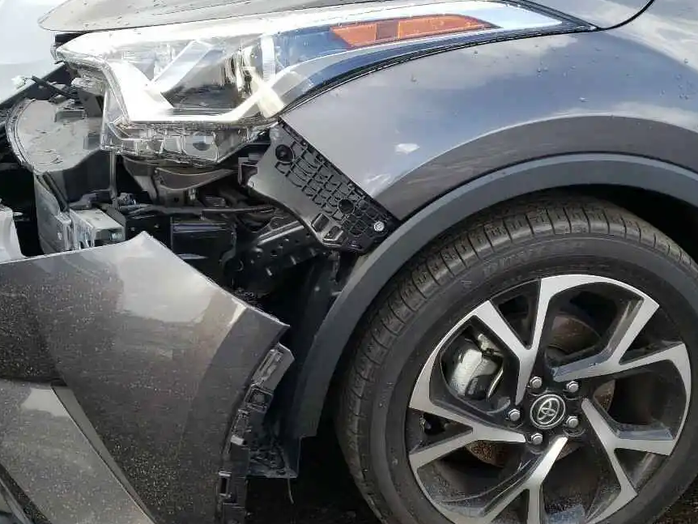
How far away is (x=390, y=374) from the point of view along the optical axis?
186 centimetres

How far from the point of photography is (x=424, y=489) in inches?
78.9

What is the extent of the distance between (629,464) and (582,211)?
604mm

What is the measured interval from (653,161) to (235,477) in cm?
97

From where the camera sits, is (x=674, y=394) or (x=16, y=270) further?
(x=674, y=394)

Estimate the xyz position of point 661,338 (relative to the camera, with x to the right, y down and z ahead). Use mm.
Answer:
(645, 157, 2009)

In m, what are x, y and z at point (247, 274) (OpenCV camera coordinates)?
(-0.18, 0.02, 1.78)

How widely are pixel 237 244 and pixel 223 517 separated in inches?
19.3

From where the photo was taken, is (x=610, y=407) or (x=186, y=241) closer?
(x=186, y=241)

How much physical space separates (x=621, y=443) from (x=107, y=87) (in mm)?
1266

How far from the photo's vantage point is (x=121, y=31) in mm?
2065

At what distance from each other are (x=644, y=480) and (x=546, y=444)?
11.0 inches

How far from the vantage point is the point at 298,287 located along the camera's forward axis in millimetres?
1828

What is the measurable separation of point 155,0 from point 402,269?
0.88 meters

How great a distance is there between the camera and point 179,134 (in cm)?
179

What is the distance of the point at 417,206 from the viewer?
1.77m

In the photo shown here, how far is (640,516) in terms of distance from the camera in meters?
2.15

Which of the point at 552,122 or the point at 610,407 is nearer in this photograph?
the point at 552,122

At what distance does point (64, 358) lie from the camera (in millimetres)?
1719

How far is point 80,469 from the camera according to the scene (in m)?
1.77

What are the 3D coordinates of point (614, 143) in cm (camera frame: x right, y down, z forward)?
(49, -22, 183)
